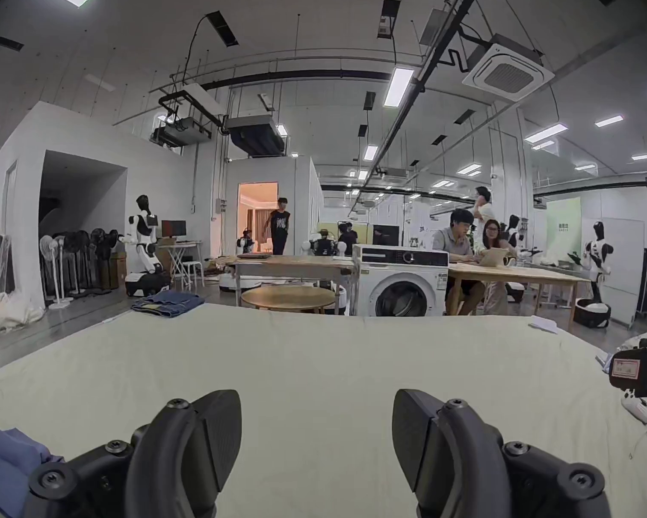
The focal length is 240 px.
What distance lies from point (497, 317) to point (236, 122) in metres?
5.69

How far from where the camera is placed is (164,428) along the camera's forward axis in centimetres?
6.6

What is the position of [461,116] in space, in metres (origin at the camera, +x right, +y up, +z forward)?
(4.411, 4.676, 6.246)

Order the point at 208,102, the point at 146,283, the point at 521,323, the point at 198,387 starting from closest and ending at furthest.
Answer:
the point at 198,387 < the point at 521,323 < the point at 146,283 < the point at 208,102

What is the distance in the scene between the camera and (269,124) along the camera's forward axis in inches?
185.27

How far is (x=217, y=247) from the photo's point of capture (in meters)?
6.02

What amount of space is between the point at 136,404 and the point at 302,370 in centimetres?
38.0

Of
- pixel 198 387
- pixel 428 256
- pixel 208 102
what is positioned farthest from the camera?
pixel 208 102

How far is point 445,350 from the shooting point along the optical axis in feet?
2.14

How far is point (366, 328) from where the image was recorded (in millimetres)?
852

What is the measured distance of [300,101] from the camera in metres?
6.37

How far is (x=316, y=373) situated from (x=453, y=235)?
224.3 cm

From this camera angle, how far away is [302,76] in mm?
3339

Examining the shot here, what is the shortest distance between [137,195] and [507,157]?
8968 millimetres

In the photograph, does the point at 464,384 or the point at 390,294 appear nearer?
the point at 464,384

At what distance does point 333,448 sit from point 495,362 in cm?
54.8

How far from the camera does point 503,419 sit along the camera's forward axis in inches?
12.37

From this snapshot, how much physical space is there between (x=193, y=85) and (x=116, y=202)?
2.68m

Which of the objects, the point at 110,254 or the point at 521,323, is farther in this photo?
the point at 110,254

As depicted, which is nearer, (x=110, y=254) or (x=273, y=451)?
(x=273, y=451)

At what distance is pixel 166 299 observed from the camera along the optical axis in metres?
0.90

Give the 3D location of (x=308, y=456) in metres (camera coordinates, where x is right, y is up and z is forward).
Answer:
(-0.020, -0.285, 0.275)

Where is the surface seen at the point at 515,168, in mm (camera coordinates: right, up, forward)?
(5222, 2607, 5091)
